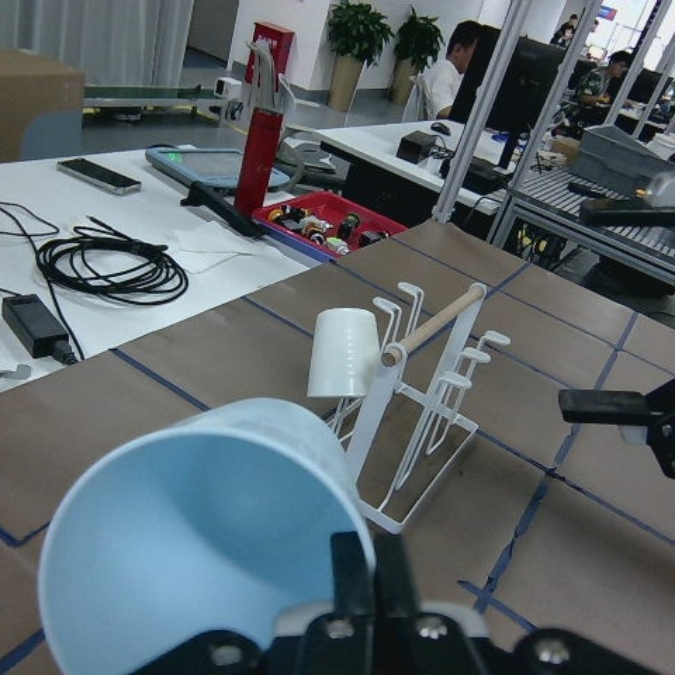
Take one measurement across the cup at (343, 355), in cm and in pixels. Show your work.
Physical size ≈ 8.4 cm
Opposite edges: (343, 308), (343, 395)
Apparent size = 395 - 308 = 87 px
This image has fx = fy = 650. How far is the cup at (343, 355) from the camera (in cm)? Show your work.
Depth = focal length · physical size / apparent size = 650 · 8.4 / 87 = 62.8 cm
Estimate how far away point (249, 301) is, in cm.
93.3
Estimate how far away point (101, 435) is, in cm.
62.8
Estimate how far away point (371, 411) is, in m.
0.584
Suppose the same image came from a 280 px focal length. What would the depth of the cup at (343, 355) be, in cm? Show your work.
Depth = focal length · physical size / apparent size = 280 · 8.4 / 87 = 27.0 cm
